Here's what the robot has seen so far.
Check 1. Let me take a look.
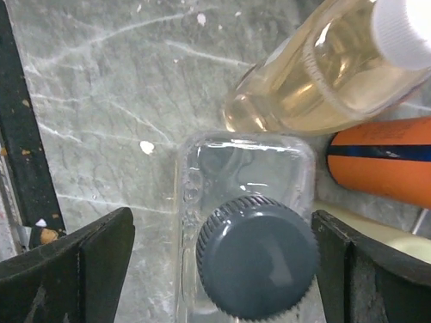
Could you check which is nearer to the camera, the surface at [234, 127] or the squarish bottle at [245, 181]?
The squarish bottle at [245, 181] is nearer.
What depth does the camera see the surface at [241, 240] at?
I'd say 9.3 cm.
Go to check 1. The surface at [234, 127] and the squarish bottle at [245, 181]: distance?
I get 15.4 cm.
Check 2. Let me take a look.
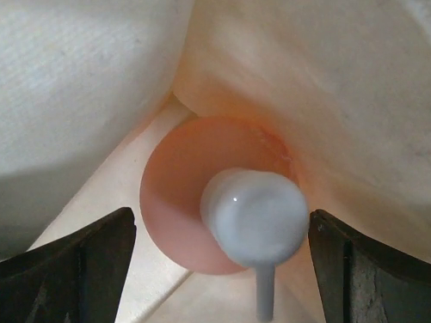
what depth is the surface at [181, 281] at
26.7 cm, roughly.
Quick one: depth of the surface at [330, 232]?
It's 12.1 cm away.
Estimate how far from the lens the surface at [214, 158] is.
Estimated at 15.6 cm.
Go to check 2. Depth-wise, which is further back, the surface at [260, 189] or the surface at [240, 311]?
It's the surface at [240, 311].
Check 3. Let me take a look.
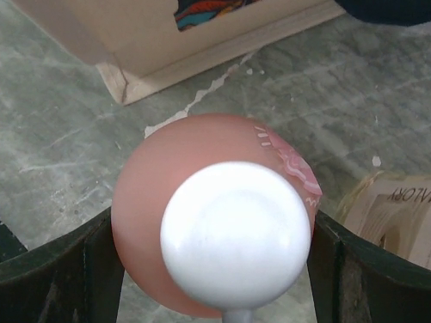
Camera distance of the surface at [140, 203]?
Looks like 10.9 cm.
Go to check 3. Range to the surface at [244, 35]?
The camera is 23.5 cm from the surface at [244, 35].
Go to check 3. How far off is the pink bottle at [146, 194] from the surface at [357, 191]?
About 17.2 cm apart.
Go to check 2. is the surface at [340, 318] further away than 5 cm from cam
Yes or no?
yes
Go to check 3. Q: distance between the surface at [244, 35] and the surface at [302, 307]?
It comes to 19.4 cm.
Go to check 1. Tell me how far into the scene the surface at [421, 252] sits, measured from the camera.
The camera is 16.2 cm from the surface at [421, 252].
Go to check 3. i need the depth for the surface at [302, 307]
It's about 23.1 cm away.
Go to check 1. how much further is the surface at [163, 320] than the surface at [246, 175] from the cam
15.9 cm farther.
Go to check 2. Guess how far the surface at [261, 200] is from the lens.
Somewhere near 9.8 cm.
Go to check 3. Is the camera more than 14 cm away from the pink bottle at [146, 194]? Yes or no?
no
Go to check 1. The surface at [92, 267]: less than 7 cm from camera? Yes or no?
no
